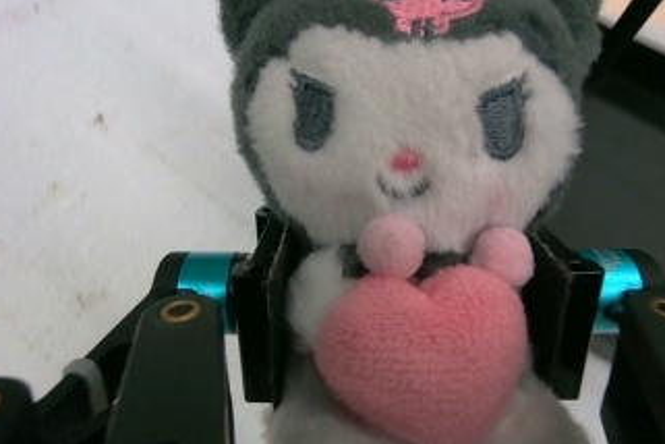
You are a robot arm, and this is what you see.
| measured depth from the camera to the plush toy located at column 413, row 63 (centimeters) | 5.4 |
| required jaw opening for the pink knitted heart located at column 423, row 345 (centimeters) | 2.2 |
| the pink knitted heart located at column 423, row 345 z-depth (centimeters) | 4.7 |
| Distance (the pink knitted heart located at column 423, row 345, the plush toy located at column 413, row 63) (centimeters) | 3.3 |
